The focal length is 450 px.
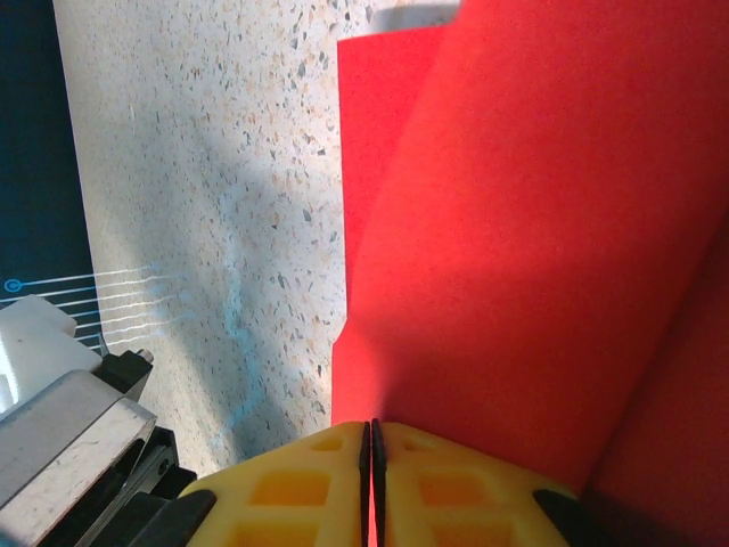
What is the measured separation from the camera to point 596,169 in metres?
0.06

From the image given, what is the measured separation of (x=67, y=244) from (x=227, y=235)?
0.54 m

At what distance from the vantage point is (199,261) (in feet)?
0.65

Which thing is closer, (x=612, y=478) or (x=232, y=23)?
(x=612, y=478)

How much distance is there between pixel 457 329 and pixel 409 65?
47 millimetres

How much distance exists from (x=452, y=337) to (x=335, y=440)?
0.03 m

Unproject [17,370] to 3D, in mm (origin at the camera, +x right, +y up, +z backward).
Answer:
(-78, -21, -98)

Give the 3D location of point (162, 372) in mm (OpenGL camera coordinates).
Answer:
(-142, -66, -310)

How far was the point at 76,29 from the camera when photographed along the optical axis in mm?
378

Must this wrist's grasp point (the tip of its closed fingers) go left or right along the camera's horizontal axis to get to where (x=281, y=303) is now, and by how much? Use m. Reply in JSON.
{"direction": "left", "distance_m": 0.027}

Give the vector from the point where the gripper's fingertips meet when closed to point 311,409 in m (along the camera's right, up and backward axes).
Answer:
(-0.018, -0.004, -0.039)

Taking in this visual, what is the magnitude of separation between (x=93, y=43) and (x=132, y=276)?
0.567 feet

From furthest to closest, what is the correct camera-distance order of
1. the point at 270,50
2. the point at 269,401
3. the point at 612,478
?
the point at 269,401 → the point at 270,50 → the point at 612,478

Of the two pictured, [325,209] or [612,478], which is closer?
[612,478]

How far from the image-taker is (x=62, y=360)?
106 mm

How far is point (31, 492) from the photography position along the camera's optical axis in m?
0.08

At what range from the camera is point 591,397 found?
6.2 centimetres

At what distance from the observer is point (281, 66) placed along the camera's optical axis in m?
0.12

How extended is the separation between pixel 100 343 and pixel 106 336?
47 mm

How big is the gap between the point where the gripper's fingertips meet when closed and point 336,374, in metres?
0.03

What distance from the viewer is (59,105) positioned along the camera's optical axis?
521 mm

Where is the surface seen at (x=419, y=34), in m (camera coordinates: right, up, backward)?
(0.009, 0.040, -0.073)

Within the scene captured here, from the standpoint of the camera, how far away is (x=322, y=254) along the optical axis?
113 millimetres

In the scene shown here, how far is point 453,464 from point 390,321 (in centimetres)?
3.0

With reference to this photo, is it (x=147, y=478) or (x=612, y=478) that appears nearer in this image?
(x=612, y=478)

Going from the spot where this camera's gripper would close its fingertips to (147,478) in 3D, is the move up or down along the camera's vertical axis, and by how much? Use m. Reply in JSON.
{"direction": "down", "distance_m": 0.038}

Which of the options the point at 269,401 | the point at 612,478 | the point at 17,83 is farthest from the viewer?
the point at 17,83
